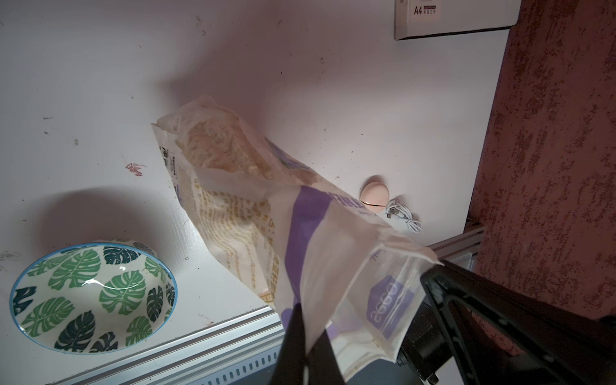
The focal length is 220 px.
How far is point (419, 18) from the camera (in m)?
0.270
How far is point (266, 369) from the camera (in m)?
0.393
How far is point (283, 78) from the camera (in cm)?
25.4
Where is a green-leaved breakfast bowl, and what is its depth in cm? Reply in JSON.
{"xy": [93, 297], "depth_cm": 23.9}
